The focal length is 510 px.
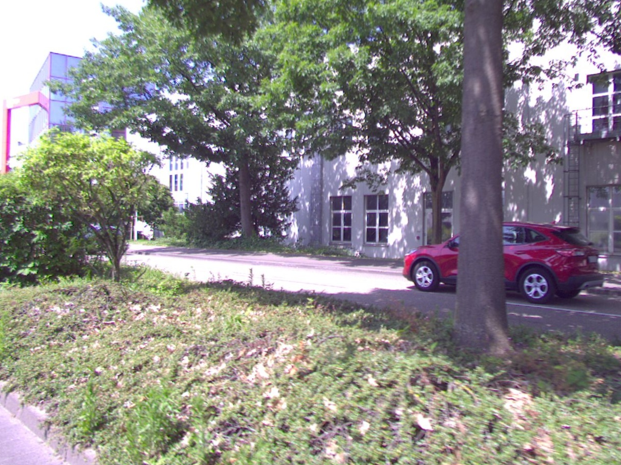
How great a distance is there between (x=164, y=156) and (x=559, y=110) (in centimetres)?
2056

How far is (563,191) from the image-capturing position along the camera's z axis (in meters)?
22.5

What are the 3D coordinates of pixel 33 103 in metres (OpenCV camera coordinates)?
(-30.67, -14.13, 60.25)

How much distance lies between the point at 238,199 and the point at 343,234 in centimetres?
700

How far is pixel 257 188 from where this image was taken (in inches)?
1198

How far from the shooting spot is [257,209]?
97.5 ft

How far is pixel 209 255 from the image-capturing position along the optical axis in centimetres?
2697

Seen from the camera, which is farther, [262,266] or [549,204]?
[549,204]

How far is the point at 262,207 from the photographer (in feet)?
108

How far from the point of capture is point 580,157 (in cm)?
2188

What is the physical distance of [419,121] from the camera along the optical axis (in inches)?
729

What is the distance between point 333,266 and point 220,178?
14.4 m

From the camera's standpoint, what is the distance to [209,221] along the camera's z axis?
30146 millimetres

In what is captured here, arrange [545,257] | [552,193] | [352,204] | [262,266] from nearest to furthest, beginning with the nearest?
[545,257] → [262,266] → [552,193] → [352,204]

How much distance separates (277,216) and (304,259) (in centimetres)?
915

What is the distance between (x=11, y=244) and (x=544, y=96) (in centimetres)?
2216

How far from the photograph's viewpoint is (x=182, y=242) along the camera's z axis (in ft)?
116

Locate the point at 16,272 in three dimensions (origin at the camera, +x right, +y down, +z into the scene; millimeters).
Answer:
(-5191, 668, 9808)

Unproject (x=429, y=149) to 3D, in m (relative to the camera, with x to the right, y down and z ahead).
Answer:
(4.86, -3.28, 20.31)

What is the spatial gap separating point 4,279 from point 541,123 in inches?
866

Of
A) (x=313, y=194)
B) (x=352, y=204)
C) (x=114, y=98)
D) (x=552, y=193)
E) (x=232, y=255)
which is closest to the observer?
(x=552, y=193)

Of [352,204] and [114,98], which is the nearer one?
[114,98]

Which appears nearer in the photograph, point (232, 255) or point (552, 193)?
point (552, 193)
